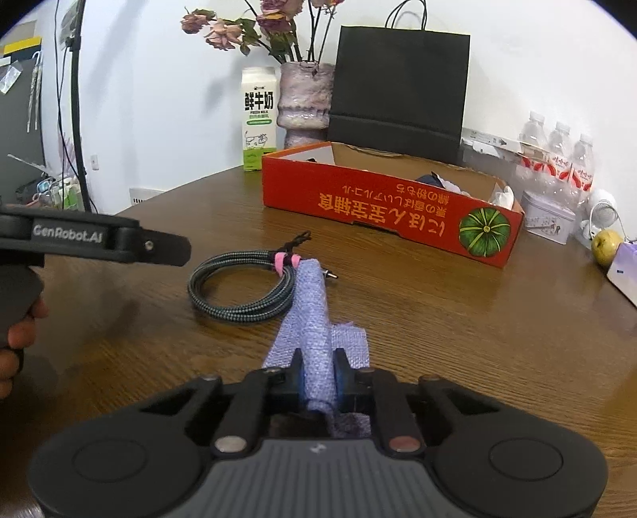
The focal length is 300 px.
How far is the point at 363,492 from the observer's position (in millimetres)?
42

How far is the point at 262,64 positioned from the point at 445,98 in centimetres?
48.1

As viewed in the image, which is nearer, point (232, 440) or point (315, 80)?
point (232, 440)

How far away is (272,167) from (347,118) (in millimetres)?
246

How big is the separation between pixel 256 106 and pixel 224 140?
0.298m

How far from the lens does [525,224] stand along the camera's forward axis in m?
0.417

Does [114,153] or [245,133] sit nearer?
[245,133]

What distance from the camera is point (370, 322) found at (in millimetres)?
211

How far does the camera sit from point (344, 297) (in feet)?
0.766

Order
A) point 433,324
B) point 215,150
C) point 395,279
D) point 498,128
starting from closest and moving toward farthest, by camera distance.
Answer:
point 433,324
point 395,279
point 498,128
point 215,150

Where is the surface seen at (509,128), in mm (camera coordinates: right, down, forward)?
(389, -325, 451)

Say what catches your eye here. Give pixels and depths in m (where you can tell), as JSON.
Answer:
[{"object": "lilac woven pouch", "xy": [313, 303], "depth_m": 0.145}, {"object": "apple", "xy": [605, 247]}, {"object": "coiled braided cable", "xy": [243, 285]}, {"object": "red cardboard box", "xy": [392, 207], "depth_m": 0.318}]

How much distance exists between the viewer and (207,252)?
28.5 cm

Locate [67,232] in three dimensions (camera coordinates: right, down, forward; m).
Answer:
(-0.100, -0.021, 0.084)

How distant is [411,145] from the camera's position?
46.9 cm

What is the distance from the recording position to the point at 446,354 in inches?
7.35

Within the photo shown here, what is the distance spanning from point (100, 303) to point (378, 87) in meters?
0.535

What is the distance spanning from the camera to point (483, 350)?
0.189 m
